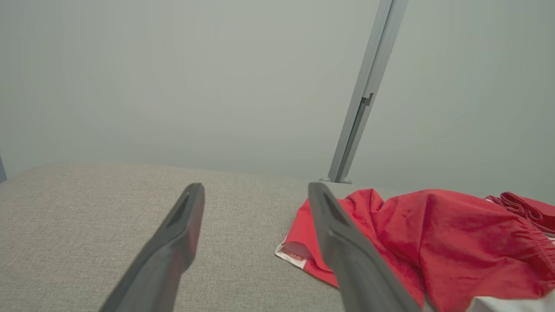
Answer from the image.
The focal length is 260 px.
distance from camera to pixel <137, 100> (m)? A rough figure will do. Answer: Roughly 0.65 metres.
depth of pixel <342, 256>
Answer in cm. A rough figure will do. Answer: The depth is 7 centimetres.
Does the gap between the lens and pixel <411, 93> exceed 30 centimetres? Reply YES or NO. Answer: YES.
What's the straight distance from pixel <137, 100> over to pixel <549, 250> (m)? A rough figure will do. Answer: About 0.75 metres apart.
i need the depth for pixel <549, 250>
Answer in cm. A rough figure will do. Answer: Approximately 22 centimetres.
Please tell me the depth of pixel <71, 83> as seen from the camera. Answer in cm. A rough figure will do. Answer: About 61 centimetres from the camera.
